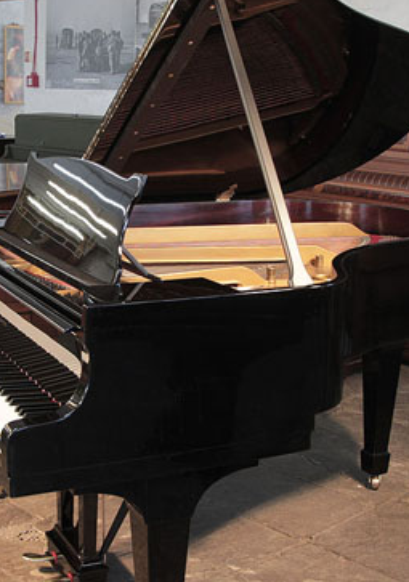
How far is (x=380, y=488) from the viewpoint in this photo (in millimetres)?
3657

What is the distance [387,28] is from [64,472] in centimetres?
180

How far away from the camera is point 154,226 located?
3.58m

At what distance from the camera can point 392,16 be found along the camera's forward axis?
5918 millimetres

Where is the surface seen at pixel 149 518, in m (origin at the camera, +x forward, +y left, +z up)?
(2.10, 0.11, -0.48)

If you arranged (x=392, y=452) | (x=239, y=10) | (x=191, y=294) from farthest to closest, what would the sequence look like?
1. (x=392, y=452)
2. (x=239, y=10)
3. (x=191, y=294)

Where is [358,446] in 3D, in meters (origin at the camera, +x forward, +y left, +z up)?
(4.04, -0.62, -0.63)

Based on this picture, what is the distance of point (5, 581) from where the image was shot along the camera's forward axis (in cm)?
290

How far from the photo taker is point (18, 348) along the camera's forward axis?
7.85 ft

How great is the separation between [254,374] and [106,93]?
6.18 m

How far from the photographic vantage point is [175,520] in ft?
6.98

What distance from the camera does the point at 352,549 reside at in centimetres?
318

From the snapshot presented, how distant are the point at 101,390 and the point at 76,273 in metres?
0.41

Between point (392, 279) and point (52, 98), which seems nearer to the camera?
point (392, 279)

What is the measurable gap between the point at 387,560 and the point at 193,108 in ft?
5.07

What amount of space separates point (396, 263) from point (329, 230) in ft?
1.99

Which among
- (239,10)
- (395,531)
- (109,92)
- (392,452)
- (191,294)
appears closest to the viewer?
(191,294)

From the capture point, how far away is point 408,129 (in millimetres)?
3472

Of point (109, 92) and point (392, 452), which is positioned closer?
point (392, 452)

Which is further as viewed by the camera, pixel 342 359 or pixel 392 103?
pixel 392 103

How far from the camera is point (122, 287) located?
2.21 metres

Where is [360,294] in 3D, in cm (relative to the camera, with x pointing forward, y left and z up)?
(284, -44, -1)

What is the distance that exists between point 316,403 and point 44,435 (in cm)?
66
